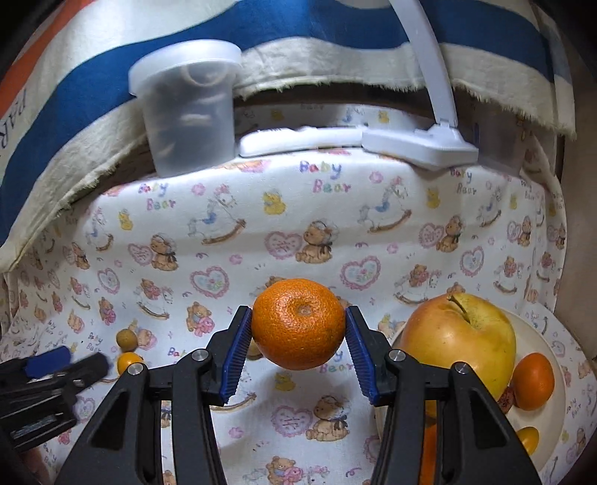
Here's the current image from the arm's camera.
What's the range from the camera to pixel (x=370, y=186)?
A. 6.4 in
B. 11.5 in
A
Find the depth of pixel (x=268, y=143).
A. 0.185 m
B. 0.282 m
A
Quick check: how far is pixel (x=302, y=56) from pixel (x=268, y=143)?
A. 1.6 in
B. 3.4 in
B
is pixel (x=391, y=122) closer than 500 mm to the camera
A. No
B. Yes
B
